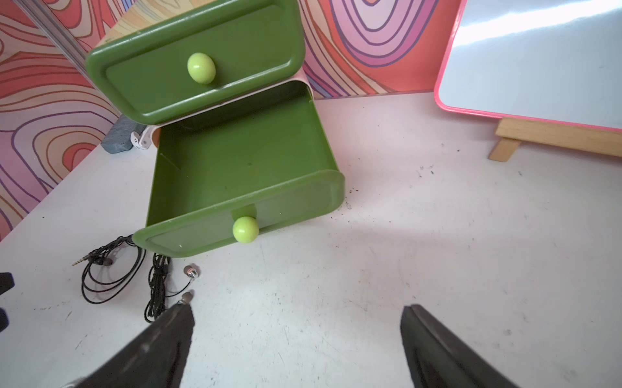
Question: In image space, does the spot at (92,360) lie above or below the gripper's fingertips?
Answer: Below.

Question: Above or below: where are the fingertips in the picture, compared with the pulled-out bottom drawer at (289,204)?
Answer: Below.

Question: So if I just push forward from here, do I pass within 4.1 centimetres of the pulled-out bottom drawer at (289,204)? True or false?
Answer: True.

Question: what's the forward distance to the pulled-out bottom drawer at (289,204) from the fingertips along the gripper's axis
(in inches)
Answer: 4.8

